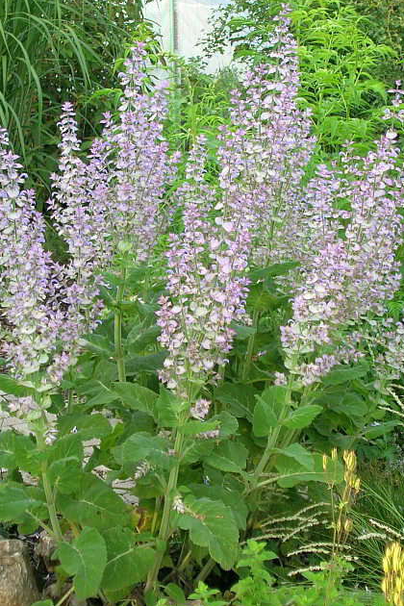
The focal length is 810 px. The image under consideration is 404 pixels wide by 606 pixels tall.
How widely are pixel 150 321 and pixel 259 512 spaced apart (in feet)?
2.54

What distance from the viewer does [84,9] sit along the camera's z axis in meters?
5.73

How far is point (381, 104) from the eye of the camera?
6.19 m

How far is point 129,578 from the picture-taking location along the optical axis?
217 cm

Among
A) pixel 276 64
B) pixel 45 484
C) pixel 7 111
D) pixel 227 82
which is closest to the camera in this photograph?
pixel 45 484

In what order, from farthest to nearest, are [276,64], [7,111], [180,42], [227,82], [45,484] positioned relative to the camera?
[180,42], [227,82], [7,111], [276,64], [45,484]

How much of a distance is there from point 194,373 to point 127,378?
26.6 inches

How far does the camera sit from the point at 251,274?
96.0 inches

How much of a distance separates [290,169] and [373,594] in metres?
1.33

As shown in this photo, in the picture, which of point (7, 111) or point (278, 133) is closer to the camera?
point (278, 133)

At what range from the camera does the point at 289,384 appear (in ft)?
7.61

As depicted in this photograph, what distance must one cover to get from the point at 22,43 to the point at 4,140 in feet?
9.52

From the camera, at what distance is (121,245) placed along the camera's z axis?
2.49 m

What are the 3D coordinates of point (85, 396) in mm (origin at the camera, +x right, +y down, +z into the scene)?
(-425, 341, 2929)

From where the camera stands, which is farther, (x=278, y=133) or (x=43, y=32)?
(x=43, y=32)

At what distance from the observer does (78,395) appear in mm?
2577

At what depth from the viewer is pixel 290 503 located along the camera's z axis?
9.06 ft

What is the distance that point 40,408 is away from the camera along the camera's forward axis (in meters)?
2.14

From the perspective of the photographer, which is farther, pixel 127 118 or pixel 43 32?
pixel 43 32

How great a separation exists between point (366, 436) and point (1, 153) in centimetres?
157

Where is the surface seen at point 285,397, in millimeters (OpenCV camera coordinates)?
(240, 273, 2327)

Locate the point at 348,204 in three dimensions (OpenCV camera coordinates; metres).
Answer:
(0.64, -0.43, 3.50)

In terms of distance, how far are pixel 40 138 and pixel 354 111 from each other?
2208 mm
